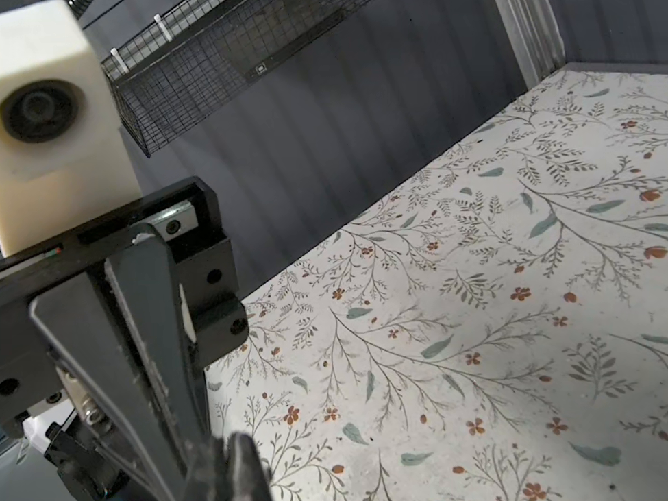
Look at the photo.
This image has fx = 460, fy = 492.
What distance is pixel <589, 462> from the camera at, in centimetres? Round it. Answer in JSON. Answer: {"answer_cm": 37}
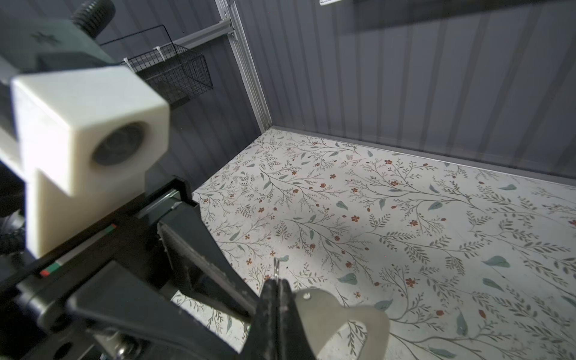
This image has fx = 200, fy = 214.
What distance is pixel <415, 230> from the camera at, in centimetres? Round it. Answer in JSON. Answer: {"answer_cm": 39}
